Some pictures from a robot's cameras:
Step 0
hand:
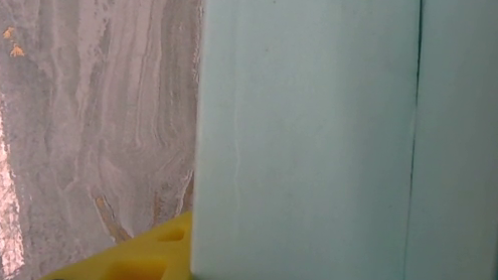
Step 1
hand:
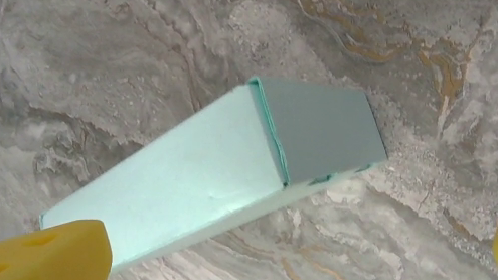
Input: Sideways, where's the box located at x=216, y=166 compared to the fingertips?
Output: About 30 mm to the left.
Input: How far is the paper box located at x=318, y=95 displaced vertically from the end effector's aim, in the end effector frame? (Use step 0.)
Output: Shift 42 mm up to line up.
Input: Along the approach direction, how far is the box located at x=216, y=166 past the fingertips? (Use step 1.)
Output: Around 48 mm to go.
